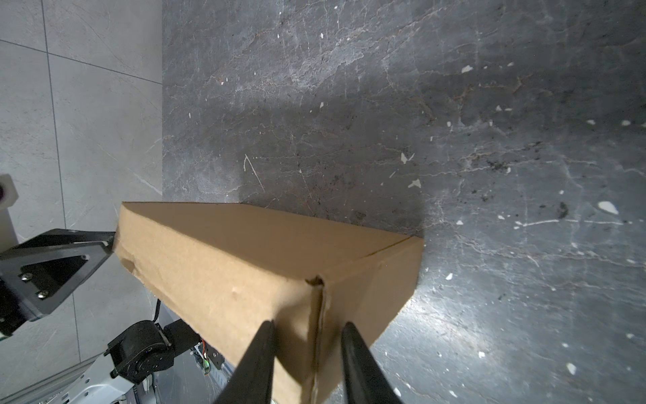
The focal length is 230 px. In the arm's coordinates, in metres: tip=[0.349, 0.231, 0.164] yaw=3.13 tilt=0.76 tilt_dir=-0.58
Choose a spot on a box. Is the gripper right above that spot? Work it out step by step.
Box: pixel (239, 265)
Where the gripper would land: (306, 331)
Offset right in the image: about -0.035 m
Offset up in the image: about 0.022 m
Image right, in the arm's axes = (cos(yaw), sin(yaw)) = (cos(3.13), sin(3.13)) = (-1.000, 0.012)
Image up, in the arm's axes = (-sin(yaw), cos(yaw)) = (-0.012, -1.000)
Move = offset right * image right + offset up * image up = -0.035 * (-1.000, 0.012) + 0.022 * (-0.012, -1.000) = (0.035, -0.022) m
Target = tip + move = (0.349, 0.231) + (0.035, -0.022) = (0.384, 0.209) m
Length of the move = sqrt(0.035^2 + (-0.022)^2) = 0.041 m
Lined up (within 0.02 m)? 0.041 >= 0.02, so no
